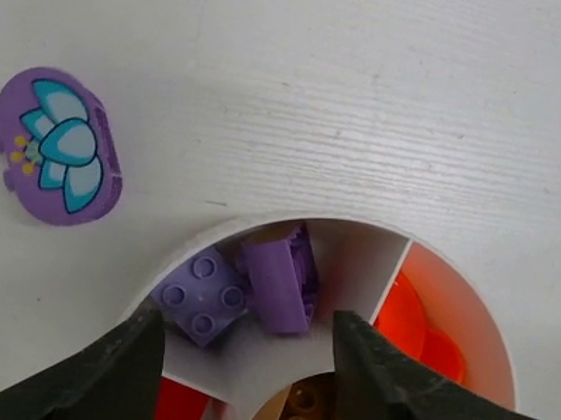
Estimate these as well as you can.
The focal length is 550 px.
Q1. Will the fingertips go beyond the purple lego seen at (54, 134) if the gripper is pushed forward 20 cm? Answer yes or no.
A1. Yes

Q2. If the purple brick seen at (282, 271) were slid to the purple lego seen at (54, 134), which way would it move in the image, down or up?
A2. Up

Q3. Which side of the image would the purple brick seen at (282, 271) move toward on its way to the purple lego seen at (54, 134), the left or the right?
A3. Left

